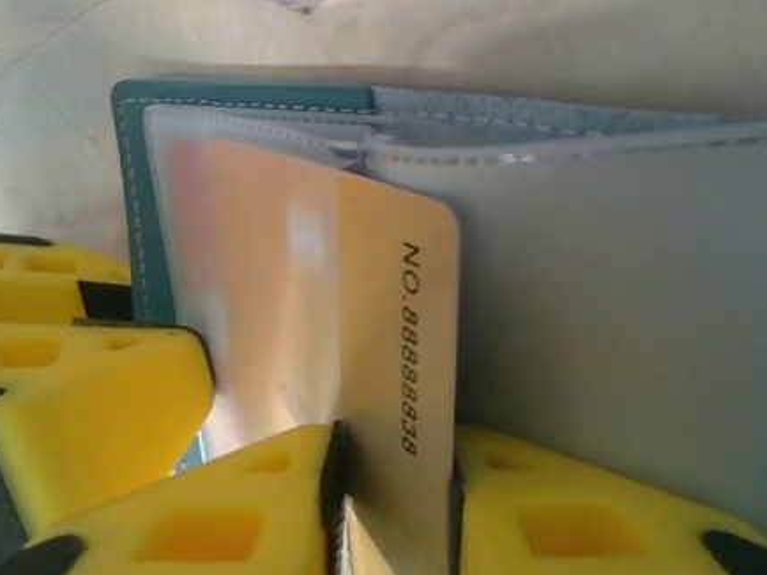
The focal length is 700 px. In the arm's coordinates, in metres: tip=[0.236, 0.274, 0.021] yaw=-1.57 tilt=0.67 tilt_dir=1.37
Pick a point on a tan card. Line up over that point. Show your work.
Tan card: pixel (336, 262)
Spot straight below the gripper: (388, 461)
Gap right in the image ≈ -0.008 m
Gap up in the image ≈ 0.027 m
Image right, in the arm's axes = (cos(yaw), sin(yaw)) = (cos(-1.57), sin(-1.57)) = (0.001, -1.000)
Image up, in the arm's axes = (-sin(yaw), cos(yaw)) = (1.000, 0.001)
Move = gap right × image right + gap up × image up = -0.008 × (0.001, -1.000) + 0.027 × (1.000, 0.001) = (0.027, 0.008) m
New position = tip + move = (0.236, 0.274) + (0.027, 0.008) = (0.263, 0.282) m
Distance to move = √(0.027² + 0.008²) = 0.028 m
Lined up before moving (within 0.02 m)? 0.028 ≥ 0.02, so no
